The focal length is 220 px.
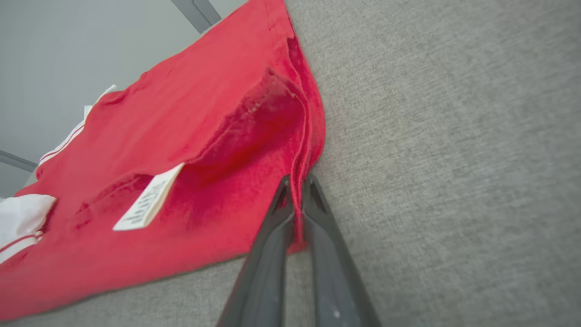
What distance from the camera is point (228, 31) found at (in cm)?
21.0

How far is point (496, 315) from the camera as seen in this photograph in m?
0.062

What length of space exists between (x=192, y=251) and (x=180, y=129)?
0.091 m

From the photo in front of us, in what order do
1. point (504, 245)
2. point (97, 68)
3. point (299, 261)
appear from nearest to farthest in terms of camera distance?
point (504, 245), point (299, 261), point (97, 68)

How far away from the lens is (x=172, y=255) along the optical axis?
0.119m

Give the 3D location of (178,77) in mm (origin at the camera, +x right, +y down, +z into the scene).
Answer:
(-108, -82, 214)

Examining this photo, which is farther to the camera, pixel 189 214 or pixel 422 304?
pixel 189 214

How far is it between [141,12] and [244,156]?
0.621 m

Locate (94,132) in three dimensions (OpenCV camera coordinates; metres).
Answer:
(-0.235, -0.036, 0.262)

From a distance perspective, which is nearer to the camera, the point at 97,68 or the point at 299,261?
the point at 299,261

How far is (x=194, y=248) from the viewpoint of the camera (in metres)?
0.115

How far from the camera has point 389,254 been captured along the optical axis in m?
0.080

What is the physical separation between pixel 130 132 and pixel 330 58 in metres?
0.189

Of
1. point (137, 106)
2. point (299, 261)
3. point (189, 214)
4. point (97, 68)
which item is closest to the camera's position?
point (299, 261)

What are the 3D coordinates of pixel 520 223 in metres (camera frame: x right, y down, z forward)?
(0.073, 0.019, 0.068)

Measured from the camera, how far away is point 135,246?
0.137 metres

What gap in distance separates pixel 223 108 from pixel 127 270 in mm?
114

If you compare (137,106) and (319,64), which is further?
(137,106)

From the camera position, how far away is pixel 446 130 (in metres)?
0.088

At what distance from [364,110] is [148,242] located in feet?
0.474

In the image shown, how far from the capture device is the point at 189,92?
185mm

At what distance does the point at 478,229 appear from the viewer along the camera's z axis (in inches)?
2.83

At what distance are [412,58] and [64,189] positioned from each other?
1.082ft
